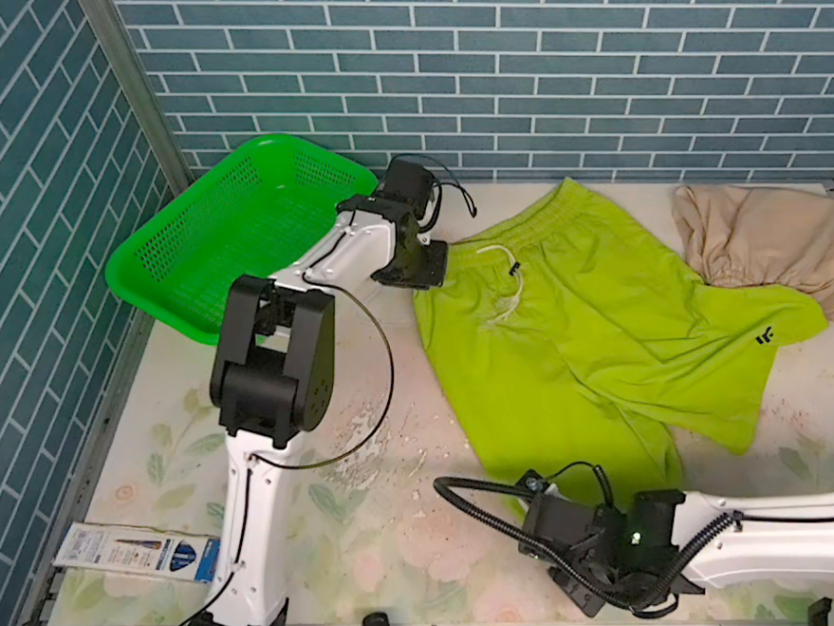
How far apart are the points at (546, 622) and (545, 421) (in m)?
0.238
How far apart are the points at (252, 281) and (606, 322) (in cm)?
56.6
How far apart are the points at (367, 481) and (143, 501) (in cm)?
28.5
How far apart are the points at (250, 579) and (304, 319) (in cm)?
25.3
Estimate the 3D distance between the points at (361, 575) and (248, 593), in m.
0.212
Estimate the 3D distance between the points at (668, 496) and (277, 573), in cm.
37.8
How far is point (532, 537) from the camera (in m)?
0.626
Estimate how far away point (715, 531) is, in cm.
53.0
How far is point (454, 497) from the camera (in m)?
0.642
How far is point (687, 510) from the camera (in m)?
0.583
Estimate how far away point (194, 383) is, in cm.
99.6
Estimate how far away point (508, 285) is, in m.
1.093
